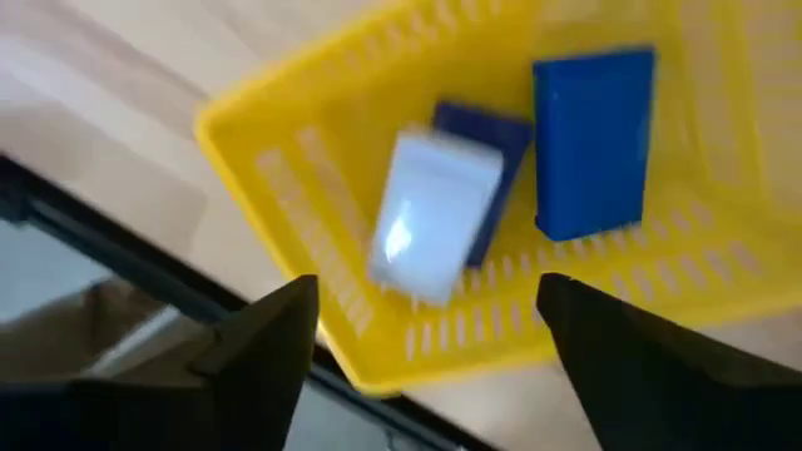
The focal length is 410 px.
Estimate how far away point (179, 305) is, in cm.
22.3
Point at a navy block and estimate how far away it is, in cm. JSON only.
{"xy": [505, 133], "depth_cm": 14.0}
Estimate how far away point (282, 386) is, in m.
0.08
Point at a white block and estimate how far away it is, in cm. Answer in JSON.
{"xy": [431, 214], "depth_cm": 13.0}
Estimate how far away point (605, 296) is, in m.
0.09
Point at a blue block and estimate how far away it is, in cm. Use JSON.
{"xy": [590, 138], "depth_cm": 13.0}
